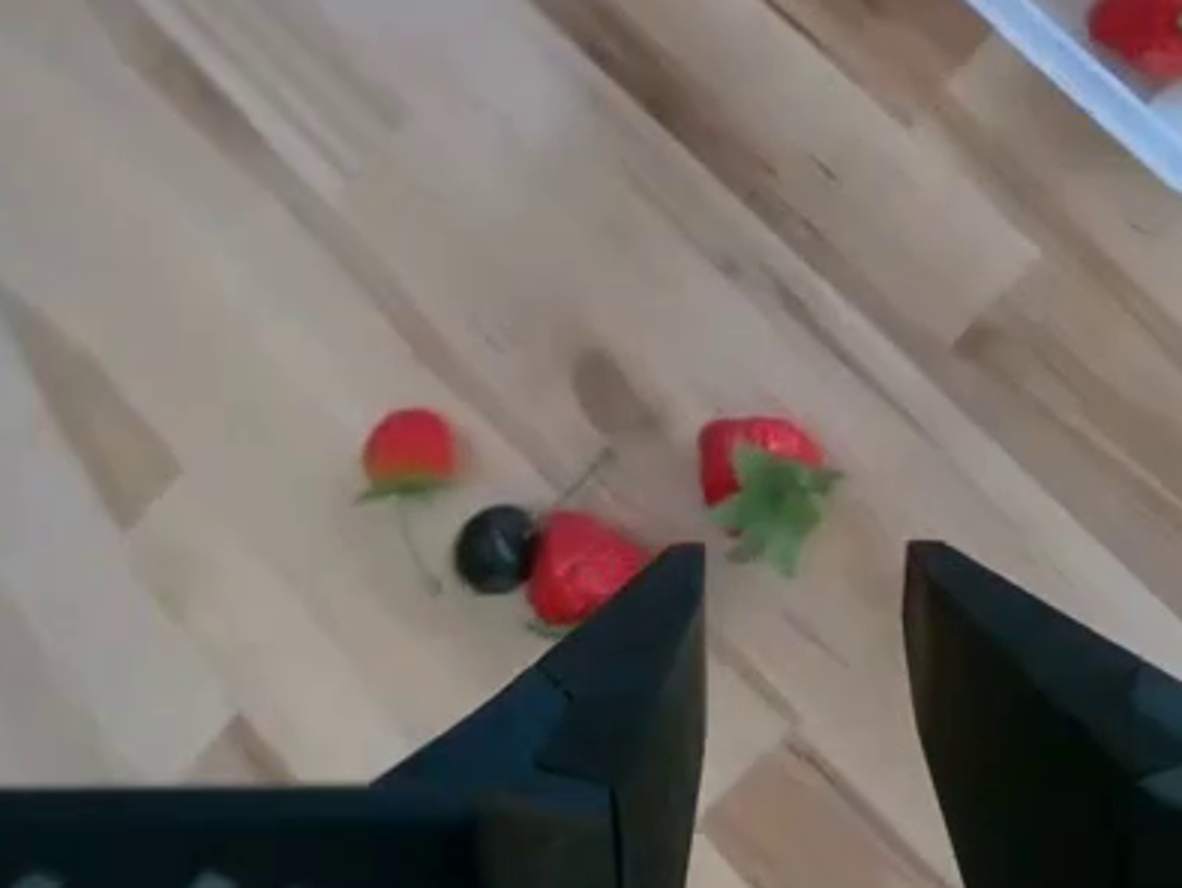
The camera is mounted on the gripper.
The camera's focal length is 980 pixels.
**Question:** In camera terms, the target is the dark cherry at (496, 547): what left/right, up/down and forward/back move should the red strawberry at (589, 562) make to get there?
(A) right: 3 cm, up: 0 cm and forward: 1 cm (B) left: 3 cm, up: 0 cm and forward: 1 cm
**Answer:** (B)

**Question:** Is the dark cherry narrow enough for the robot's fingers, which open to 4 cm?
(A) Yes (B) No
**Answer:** (A)

